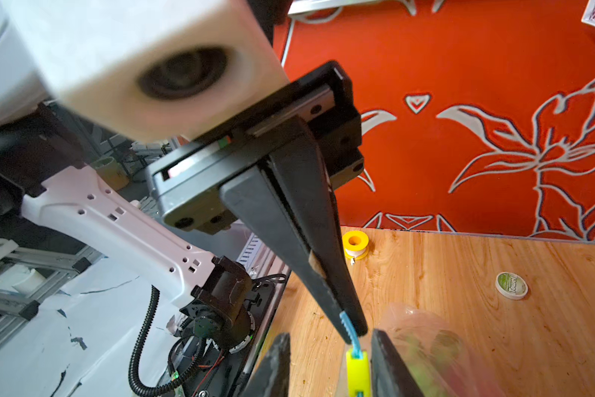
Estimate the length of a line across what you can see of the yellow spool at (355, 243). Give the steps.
Actual size ≈ 5.9 cm
Opposite edges: (353, 231), (359, 259)
Size in pixels = √((359 − 353)² + (259 − 231)²) = 29 px
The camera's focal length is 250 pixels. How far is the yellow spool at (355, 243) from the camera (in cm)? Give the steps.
Depth = focal length × actual size / size in pixels = 250 × 5.9 / 29 = 50.9 cm
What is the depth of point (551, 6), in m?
0.347
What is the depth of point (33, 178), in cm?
24.0
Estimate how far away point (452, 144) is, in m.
0.491
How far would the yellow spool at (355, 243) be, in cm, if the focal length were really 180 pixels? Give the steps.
Depth = focal length × actual size / size in pixels = 180 × 5.9 / 29 = 36.6 cm
